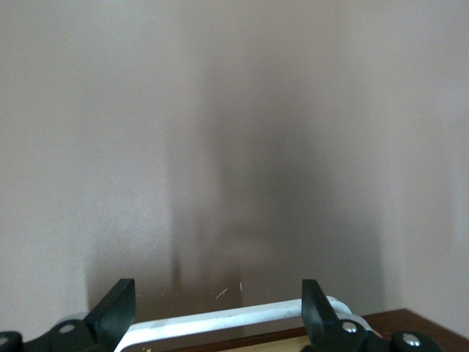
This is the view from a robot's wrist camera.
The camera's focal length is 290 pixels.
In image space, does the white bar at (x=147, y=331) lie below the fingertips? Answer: Yes.
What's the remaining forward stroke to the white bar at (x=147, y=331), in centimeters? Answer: 2.9 centimeters.
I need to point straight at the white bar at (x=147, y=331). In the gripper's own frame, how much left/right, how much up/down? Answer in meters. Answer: Left: 0.052 meters; down: 0.048 meters.
